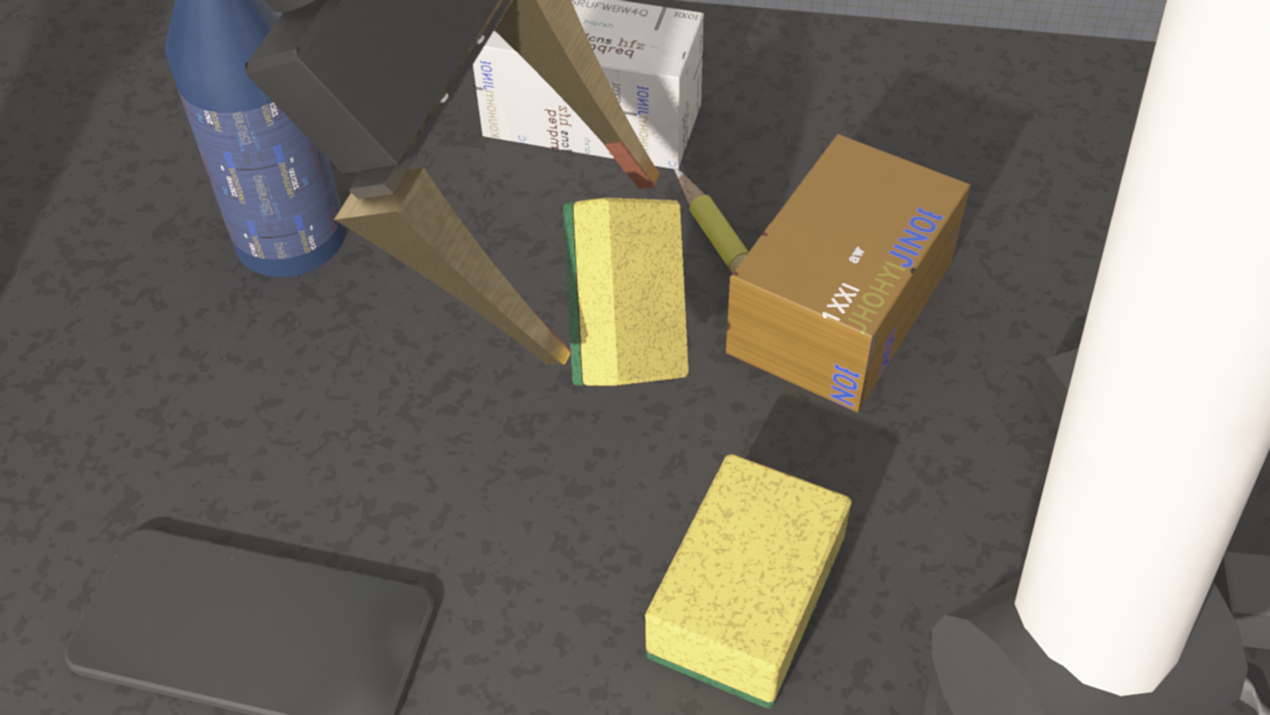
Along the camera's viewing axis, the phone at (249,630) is 64.3 centimetres out.
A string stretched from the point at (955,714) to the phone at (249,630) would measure 32.1 centimetres.
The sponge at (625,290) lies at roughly 64.1 centimetres from the camera.
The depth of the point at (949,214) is 72.6 centimetres.
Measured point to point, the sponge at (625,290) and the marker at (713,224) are 16.6 centimetres apart.
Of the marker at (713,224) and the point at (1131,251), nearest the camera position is the point at (1131,251).
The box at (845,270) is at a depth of 70.3 centimetres.
